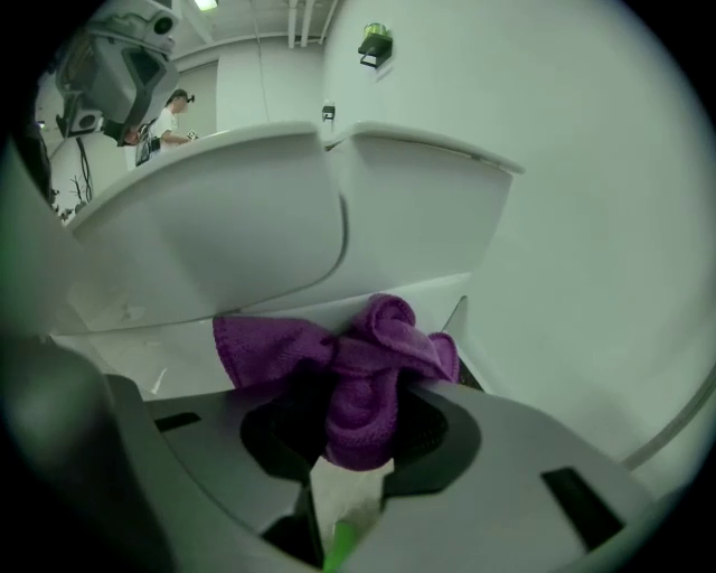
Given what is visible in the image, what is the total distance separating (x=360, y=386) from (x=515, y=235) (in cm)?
36.3

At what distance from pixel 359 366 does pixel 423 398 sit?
0.127 ft

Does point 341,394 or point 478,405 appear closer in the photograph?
point 478,405

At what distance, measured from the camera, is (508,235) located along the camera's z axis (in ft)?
0.85

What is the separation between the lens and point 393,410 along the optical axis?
74 mm

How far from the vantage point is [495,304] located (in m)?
0.31

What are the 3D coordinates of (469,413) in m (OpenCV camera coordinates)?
(0.043, 0.050, 0.051)

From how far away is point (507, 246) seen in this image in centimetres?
26.6

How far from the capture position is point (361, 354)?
0.308 ft

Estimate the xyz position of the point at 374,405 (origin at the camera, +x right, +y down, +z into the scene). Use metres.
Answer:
(0.007, 0.062, 0.077)

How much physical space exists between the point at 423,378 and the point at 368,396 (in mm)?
33

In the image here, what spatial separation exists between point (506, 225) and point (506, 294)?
0.455 feet

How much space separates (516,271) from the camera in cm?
25.7

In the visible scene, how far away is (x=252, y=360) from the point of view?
0.08 meters

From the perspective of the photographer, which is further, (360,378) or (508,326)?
(508,326)

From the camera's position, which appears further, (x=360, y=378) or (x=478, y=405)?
(x=360, y=378)

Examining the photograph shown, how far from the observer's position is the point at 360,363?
9.2 cm

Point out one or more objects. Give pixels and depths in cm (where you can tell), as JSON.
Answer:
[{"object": "tank", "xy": [431, 197]}, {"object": "closed lid", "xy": [213, 223]}, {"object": "cloth", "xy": [359, 368], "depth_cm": 9.1}]
